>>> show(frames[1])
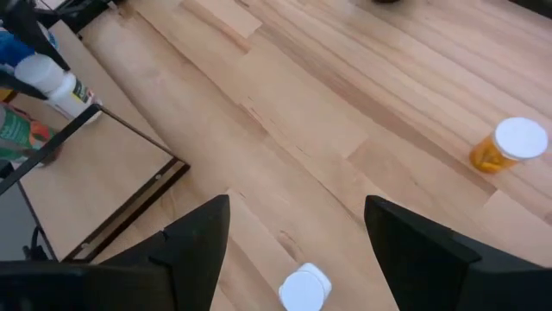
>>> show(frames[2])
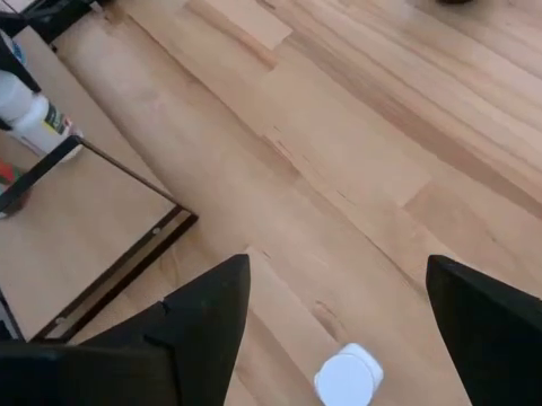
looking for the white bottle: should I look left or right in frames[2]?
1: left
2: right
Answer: 1
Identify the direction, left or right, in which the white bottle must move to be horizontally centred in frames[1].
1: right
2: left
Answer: 1
